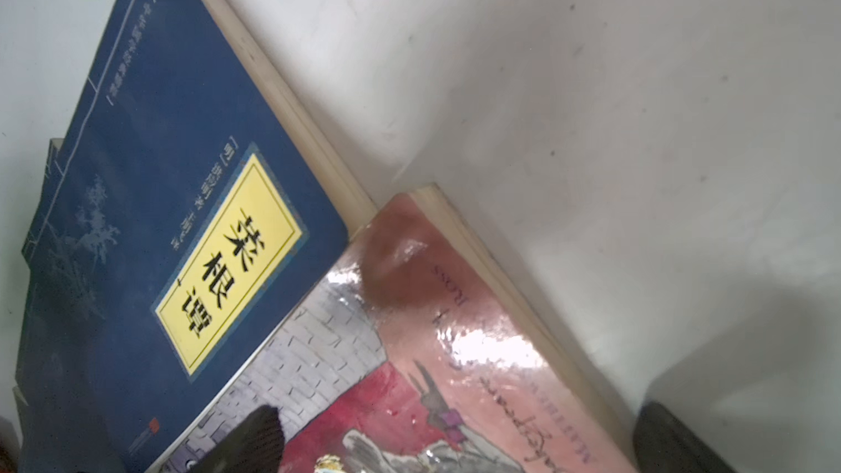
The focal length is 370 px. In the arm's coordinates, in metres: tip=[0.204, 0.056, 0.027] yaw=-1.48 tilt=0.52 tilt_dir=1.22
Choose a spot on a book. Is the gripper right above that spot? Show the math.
Book: pixel (451, 444)
Going straight down, the gripper lands at: (478, 396)
Gap right in the picture ≈ -0.008 m
Gap up in the picture ≈ -0.018 m
Picture right, in the arm's axes = (cos(yaw), sin(yaw)) = (cos(-1.48), sin(-1.48)) = (0.091, -0.996)
Picture up, in the arm's axes = (-sin(yaw), cos(yaw)) = (0.996, 0.091)
Move = gap right × picture right + gap up × picture up = -0.008 × (0.091, -0.996) + (-0.018) × (0.996, 0.091) = (-0.019, 0.006) m
Goal = tip + move = (0.204, 0.056) + (-0.019, 0.006) = (0.185, 0.062) m
Distance to move = √((-0.019)² + 0.006²) = 0.01992 m
Lined up (within 0.02 m)? 0.01992 < 0.02, so yes
